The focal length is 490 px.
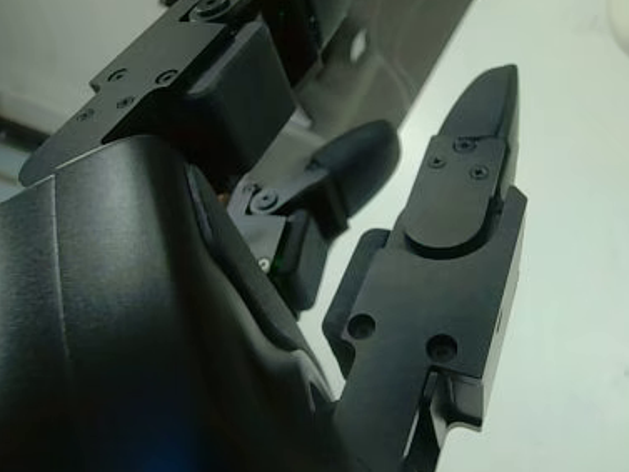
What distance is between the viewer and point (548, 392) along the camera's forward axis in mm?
272

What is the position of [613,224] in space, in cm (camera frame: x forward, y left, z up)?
(27.3, -17.0, 0.7)

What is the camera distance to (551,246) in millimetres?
305

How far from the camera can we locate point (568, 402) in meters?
0.260

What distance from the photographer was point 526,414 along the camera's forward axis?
28.0 centimetres

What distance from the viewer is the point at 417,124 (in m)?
0.545

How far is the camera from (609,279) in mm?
264

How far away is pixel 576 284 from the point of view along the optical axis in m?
0.280

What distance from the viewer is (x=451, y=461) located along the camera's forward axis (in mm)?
318

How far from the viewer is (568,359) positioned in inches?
10.57
